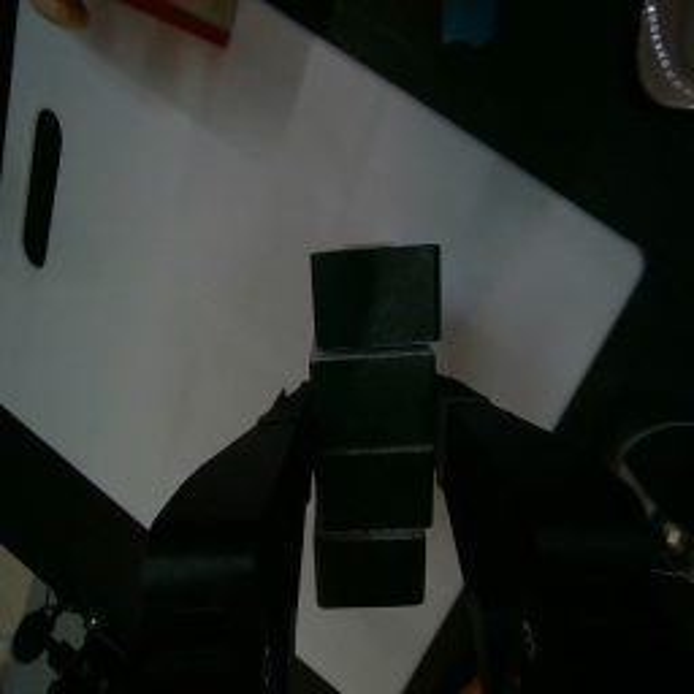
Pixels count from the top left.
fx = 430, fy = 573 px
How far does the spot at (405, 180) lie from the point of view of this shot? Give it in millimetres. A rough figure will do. 222
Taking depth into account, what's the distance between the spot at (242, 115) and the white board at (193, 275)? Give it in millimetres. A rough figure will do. 80
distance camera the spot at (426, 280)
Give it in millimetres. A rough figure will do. 120
